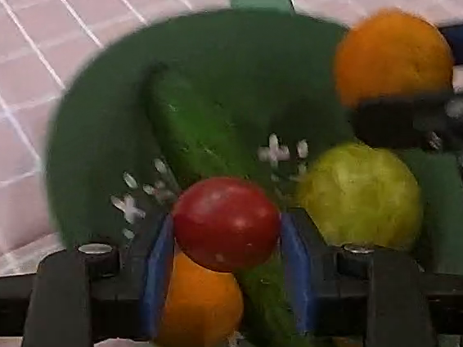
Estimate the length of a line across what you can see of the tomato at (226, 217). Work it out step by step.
Real span ≈ 2.4 cm
Opposite edges: (226, 178), (226, 271)
Span in the image = 271 - 178 = 93 px
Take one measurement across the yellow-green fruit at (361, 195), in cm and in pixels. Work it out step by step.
Real span ≈ 5.6 cm
Opposite edges: (298, 190), (421, 200)
Span in the image = √((421 - 298)² + (200 - 190)²) = 123 px
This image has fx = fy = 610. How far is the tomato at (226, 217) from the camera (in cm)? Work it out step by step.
Distance = focal length · real span / span in the image = 610 · 2.4 / 93 = 15.7 cm
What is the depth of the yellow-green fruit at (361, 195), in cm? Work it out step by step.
Distance = focal length · real span / span in the image = 610 · 5.6 / 123 = 27.8 cm
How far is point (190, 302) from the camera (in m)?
0.23
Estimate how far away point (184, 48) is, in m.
0.29
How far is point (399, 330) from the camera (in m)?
0.08
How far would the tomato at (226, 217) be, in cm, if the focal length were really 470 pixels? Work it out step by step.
Distance = focal length · real span / span in the image = 470 · 2.4 / 93 = 12.1 cm
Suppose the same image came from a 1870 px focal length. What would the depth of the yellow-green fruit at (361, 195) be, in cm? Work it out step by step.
Distance = focal length · real span / span in the image = 1870 · 5.6 / 123 = 85.1 cm
